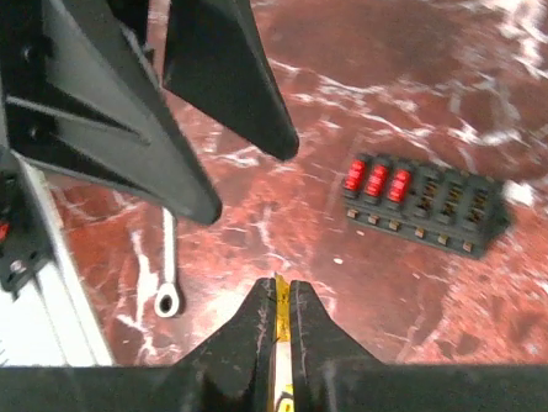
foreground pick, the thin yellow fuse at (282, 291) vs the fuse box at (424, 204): the thin yellow fuse
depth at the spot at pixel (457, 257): 30 cm
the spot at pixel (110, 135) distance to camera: 16 cm
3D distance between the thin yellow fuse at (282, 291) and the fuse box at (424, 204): 18 cm
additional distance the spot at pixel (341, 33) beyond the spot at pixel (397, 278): 7 cm
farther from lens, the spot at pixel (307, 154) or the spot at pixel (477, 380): the spot at pixel (307, 154)
